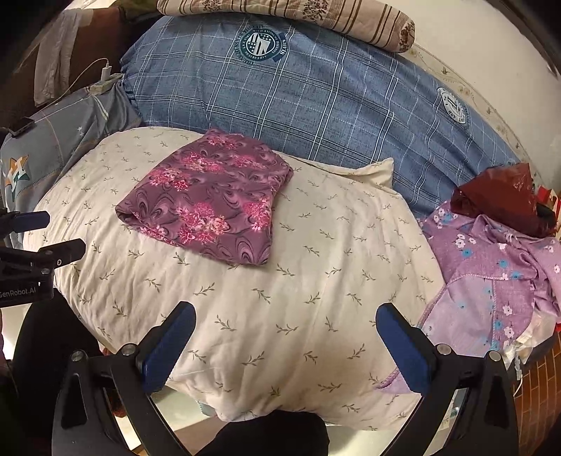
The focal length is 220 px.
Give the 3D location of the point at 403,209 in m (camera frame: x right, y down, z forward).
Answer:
(0.284, -0.072, 0.454)

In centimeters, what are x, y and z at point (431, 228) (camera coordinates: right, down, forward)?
(39.9, -3.1, 48.4)

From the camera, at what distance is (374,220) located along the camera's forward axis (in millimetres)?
416

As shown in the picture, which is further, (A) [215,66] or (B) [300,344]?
(A) [215,66]

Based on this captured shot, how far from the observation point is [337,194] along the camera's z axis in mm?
444

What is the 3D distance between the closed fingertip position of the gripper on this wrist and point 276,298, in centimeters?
12.9

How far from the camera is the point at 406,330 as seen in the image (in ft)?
0.262

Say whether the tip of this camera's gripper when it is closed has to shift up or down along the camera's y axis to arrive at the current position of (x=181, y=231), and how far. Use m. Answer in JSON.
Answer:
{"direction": "up", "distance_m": 0.047}

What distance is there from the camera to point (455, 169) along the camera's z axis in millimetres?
463

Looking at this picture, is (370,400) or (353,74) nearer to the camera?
(370,400)

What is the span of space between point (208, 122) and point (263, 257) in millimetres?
472

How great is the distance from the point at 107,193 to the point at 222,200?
0.731 feet

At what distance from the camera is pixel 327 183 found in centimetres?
46.2

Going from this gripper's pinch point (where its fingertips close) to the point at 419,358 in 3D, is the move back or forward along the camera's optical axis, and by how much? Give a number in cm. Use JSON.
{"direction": "back", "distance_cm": 6.6}

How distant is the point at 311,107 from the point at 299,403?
0.611 metres

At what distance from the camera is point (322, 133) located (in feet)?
1.660

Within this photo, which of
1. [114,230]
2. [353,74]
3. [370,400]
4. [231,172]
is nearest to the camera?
[370,400]

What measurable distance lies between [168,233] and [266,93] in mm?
460

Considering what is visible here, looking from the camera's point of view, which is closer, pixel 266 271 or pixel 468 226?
pixel 266 271

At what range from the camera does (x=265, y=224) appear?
280 millimetres

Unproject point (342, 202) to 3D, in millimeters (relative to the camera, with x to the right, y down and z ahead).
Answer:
(119, -77, 425)

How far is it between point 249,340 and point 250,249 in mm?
106

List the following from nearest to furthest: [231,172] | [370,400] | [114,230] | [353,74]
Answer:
[370,400]
[114,230]
[231,172]
[353,74]

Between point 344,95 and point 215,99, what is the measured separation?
349mm

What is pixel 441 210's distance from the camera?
20.18 inches

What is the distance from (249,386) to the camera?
190mm

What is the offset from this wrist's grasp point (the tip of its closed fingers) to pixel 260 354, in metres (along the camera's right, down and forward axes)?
(-0.026, 0.086, 0.079)
